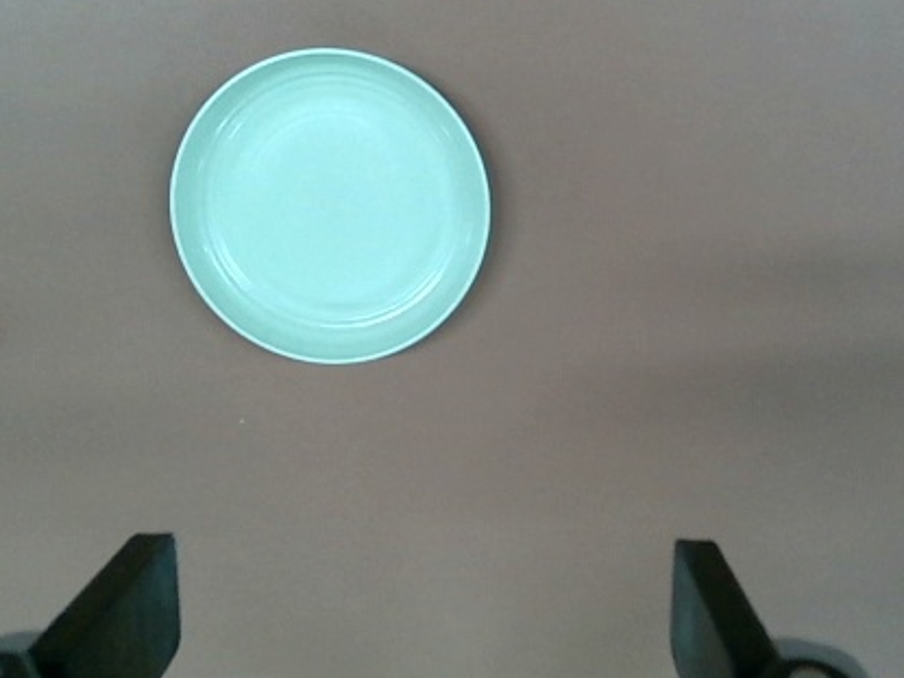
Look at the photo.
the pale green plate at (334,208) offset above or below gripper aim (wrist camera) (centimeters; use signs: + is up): +4.3
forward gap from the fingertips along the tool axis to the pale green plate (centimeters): 38.8
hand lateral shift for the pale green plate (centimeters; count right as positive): -8.5
